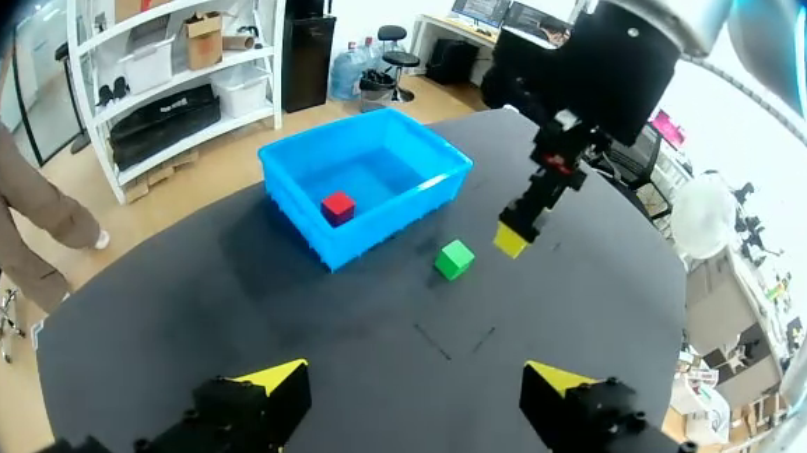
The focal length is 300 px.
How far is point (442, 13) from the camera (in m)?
2.046
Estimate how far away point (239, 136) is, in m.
1.470
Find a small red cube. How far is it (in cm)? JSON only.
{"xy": [337, 206], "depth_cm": 32.1}
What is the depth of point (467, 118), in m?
0.619
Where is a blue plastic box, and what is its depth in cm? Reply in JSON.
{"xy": [399, 171], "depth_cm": 43.2}
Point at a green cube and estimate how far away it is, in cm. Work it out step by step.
Position in the image: (455, 257)
Opposite edges: (441, 271), (466, 246)
Apparent span = sqrt((466 - 441)^2 + (271 - 246)^2) = 35 px
Actual span ≈ 4.0 cm
Distance from the camera = focal length * actual span / apparent span = 300 * 4.0 / 35 = 34.3 cm
